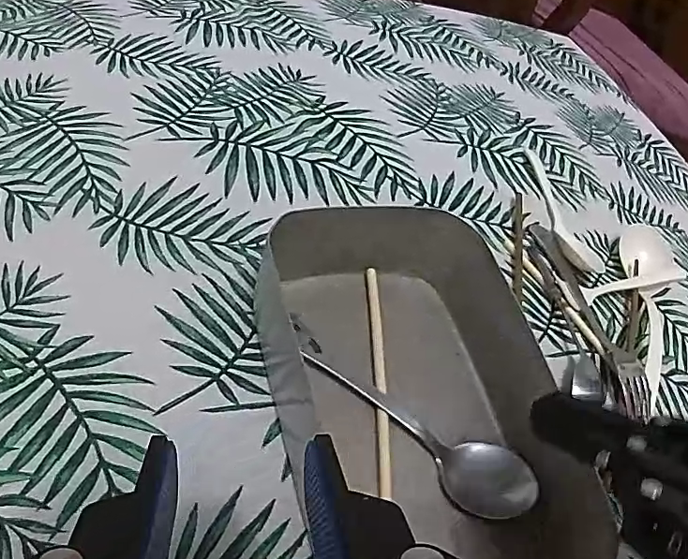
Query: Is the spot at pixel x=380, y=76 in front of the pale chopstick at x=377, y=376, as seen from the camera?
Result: nope
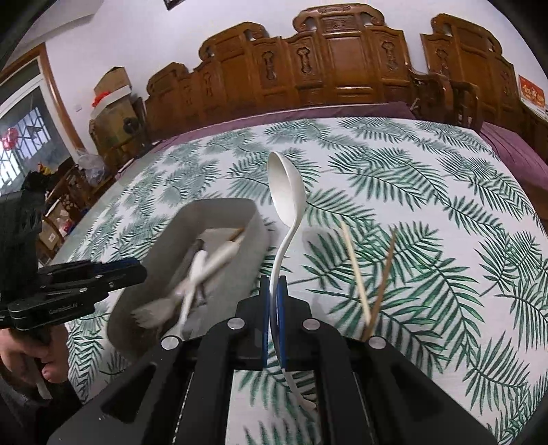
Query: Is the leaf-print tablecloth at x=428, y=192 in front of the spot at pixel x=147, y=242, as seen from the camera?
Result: yep
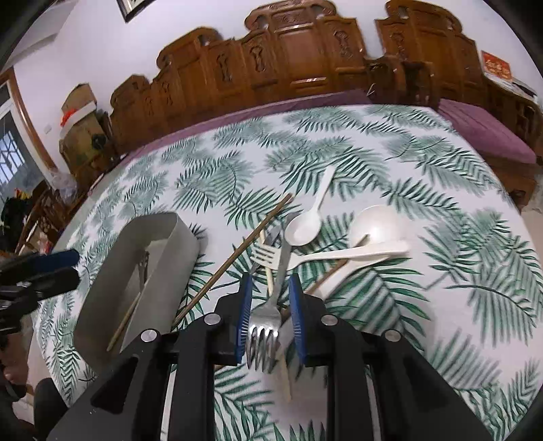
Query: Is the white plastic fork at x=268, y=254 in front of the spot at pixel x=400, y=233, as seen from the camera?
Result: nope
